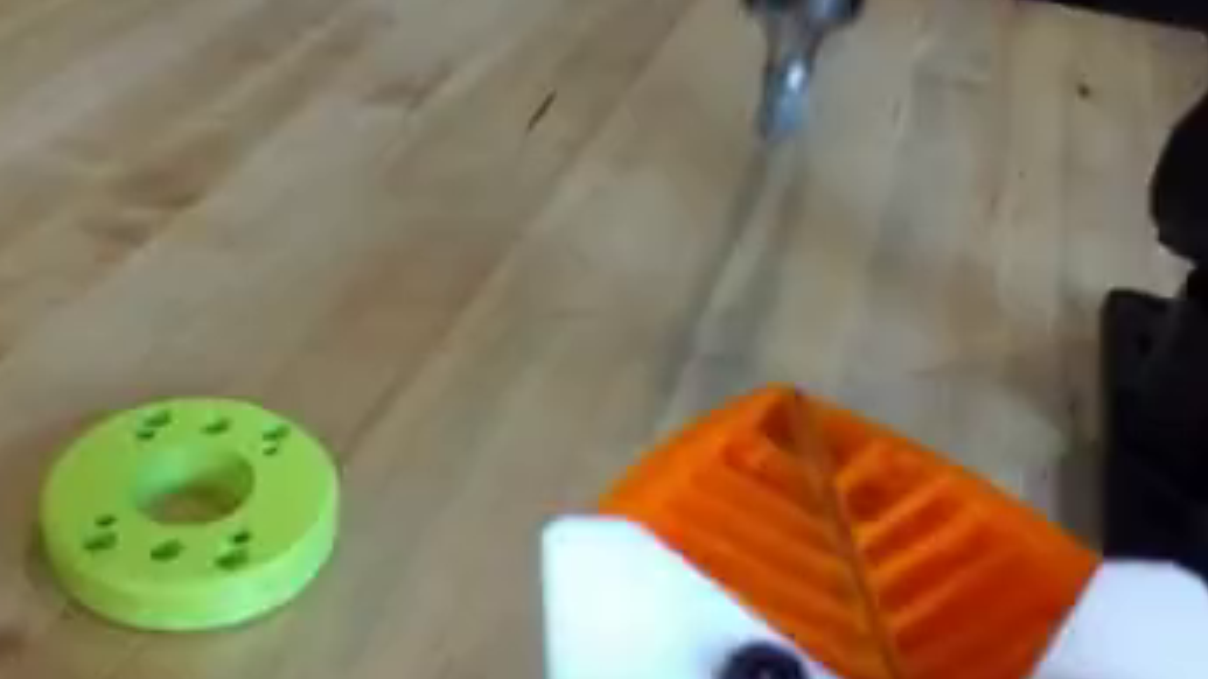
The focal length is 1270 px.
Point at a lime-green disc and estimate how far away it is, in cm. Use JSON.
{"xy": [194, 488], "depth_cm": 40.8}
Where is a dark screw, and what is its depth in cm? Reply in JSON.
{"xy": [761, 670], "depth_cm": 11.7}
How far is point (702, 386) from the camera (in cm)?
49.0
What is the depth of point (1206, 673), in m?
0.116
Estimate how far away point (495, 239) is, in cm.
56.6
